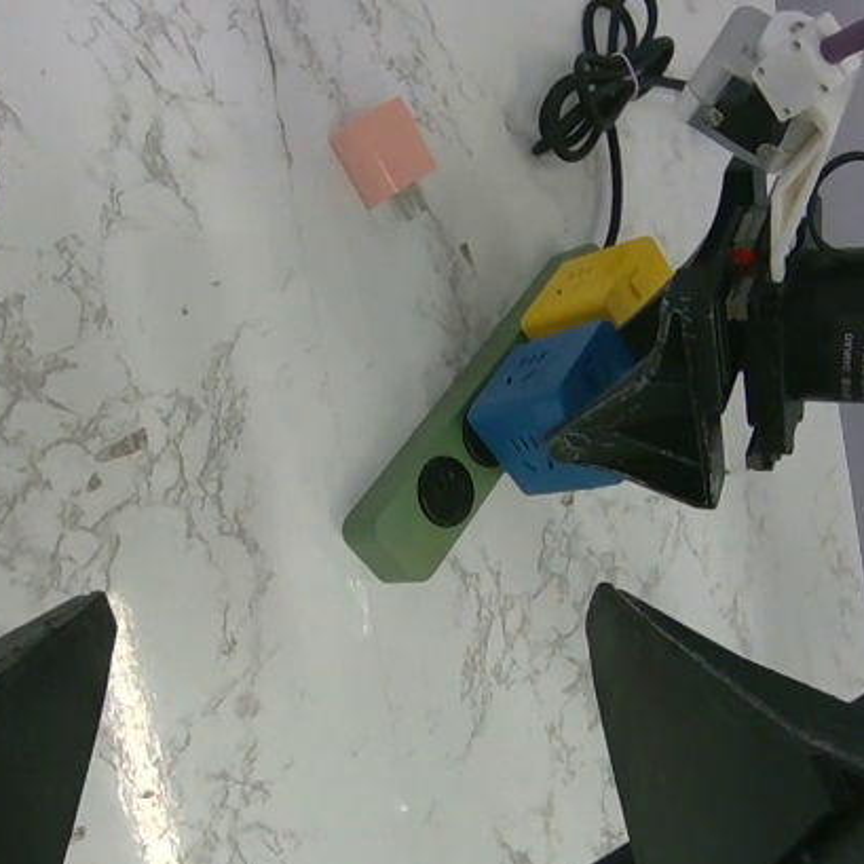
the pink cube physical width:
42 millimeters
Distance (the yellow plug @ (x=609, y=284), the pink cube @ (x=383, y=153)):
134 millimeters
